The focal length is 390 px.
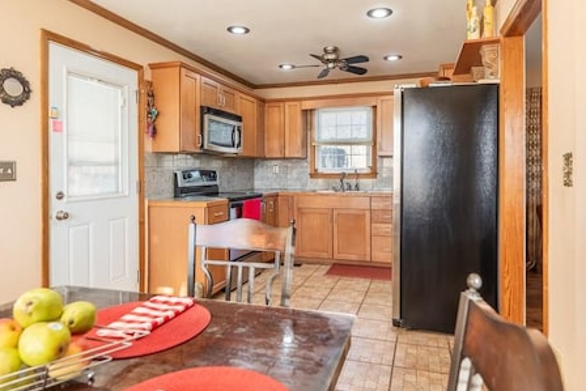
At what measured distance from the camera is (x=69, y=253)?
106 inches

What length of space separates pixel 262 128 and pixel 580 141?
164 inches

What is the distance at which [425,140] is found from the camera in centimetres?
267

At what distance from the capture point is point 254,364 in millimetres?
860

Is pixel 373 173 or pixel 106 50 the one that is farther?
pixel 373 173

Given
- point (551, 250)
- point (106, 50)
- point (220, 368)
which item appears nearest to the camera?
point (220, 368)

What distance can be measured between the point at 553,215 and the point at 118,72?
10.1ft

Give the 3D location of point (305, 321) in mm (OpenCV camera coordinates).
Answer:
(35, 347, 1105)

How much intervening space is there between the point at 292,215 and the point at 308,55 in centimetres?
194

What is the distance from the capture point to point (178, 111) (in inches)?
135

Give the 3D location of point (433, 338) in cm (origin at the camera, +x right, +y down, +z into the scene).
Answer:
(97, 97, 273)

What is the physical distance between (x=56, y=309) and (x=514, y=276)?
8.08 feet

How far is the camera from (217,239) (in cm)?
160

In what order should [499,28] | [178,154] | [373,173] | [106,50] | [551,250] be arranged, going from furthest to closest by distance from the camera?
[373,173] → [178,154] → [106,50] → [499,28] → [551,250]

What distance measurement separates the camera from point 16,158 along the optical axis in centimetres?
234

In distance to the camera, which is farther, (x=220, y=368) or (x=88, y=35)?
(x=88, y=35)

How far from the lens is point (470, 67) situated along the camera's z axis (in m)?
3.09

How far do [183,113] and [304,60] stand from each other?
153 cm

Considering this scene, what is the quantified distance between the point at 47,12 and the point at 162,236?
6.05 ft

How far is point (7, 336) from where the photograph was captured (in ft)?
2.34

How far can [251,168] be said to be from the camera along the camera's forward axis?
5574 mm

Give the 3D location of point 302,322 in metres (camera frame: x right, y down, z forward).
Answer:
(0.03, 0.35, 1.10)

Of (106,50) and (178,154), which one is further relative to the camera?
(178,154)
